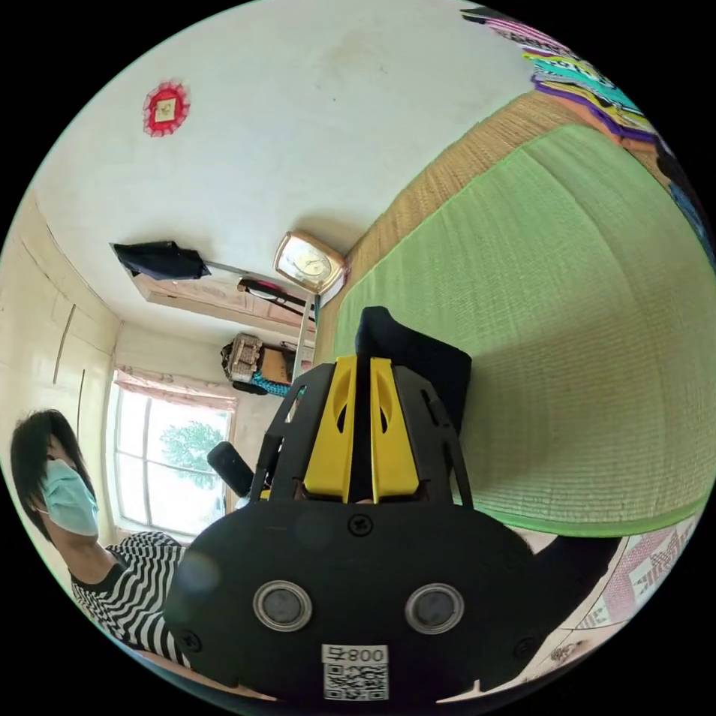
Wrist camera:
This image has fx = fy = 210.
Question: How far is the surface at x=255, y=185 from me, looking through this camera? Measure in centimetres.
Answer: 66.4 cm

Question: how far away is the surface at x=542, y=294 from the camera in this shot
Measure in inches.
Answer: 9.7 in

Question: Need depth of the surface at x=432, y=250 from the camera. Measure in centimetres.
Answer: 49.1 cm

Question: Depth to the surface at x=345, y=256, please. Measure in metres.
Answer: 1.070 m

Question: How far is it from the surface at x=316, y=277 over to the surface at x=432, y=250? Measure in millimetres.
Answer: 831 mm

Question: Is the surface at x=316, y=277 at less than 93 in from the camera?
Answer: yes

